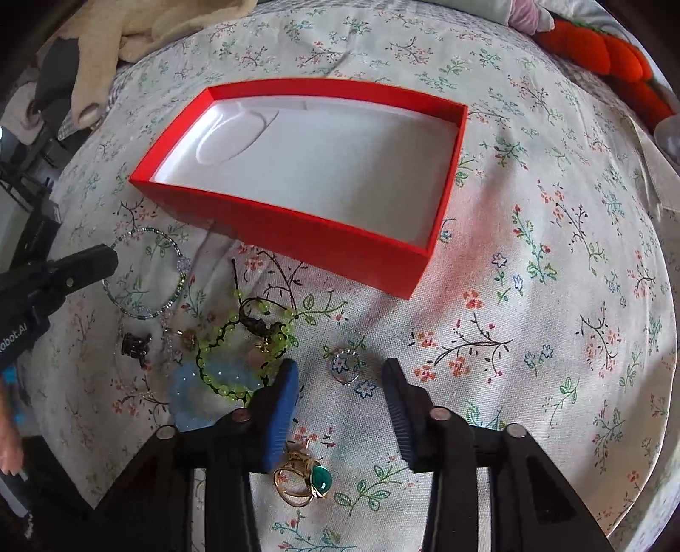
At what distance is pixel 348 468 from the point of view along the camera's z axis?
11.5 cm

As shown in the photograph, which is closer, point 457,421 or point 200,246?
point 457,421

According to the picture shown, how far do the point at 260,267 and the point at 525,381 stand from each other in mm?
165

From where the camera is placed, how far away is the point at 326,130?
12.1cm

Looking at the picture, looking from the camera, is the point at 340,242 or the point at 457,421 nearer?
the point at 457,421

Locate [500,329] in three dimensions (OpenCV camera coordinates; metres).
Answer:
(0.088, 0.017, 0.126)

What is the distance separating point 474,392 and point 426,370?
3.0 cm

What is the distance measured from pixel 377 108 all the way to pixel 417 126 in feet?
0.08

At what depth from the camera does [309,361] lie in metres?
0.13

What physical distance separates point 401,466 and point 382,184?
136 millimetres

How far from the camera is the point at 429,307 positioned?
0.428 feet

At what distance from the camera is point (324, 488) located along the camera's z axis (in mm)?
101

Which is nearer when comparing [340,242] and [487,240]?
[340,242]

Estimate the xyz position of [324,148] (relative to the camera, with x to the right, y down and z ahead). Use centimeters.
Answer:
(-0.9, -7.7, 11.8)

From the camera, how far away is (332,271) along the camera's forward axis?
137 mm

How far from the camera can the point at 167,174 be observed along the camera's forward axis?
0.13m

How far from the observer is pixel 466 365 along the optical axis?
4.84 inches
